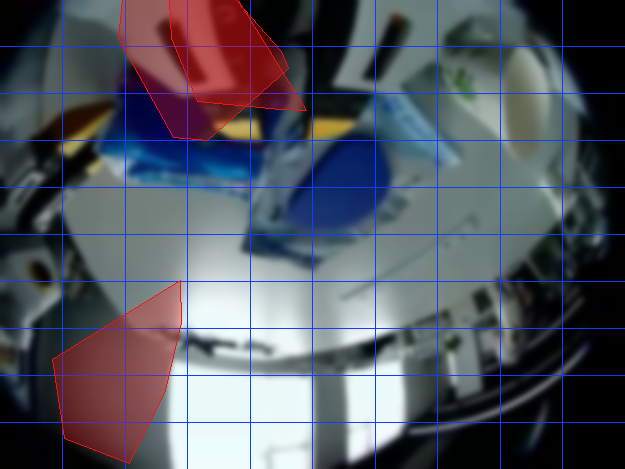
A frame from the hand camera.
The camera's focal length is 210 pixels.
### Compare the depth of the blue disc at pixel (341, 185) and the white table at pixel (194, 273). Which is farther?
The white table

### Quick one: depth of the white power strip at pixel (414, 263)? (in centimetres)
30 centimeters

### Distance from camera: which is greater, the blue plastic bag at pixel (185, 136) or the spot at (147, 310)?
The spot at (147, 310)

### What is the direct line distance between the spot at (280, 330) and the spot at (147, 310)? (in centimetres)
46 centimeters

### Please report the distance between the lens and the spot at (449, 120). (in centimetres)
12 centimeters

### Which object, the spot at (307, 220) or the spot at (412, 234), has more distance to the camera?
The spot at (412, 234)

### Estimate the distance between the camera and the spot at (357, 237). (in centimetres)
22 centimeters

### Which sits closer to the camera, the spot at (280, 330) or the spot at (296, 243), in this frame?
The spot at (296, 243)

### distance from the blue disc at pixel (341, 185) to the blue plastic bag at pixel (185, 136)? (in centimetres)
13 centimeters

